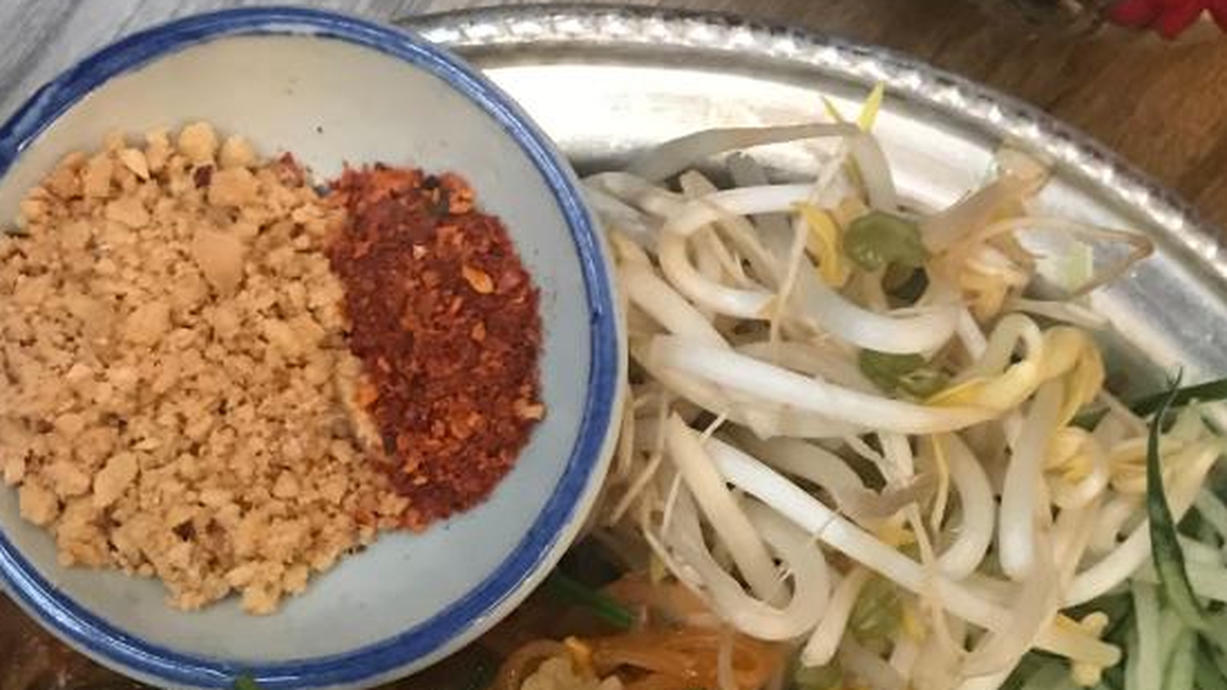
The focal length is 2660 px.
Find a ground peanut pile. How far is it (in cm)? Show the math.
Pixel: (179, 371)
Opposite edges: (92, 155), (271, 612)
Size in the image = √((271 - 92)² + (612 - 155)²) = 491 px
Actual size ≈ 5.6 cm
Distance = focal length · actual size / size in the image = 2660 · 5.6 / 491 = 30.3 cm
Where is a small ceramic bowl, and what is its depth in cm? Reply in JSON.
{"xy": [325, 128], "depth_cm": 31.5}
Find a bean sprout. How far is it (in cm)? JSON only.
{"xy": [874, 443], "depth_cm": 32.0}
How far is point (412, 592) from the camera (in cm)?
30.9
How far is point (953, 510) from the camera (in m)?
0.321
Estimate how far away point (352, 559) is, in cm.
31.0
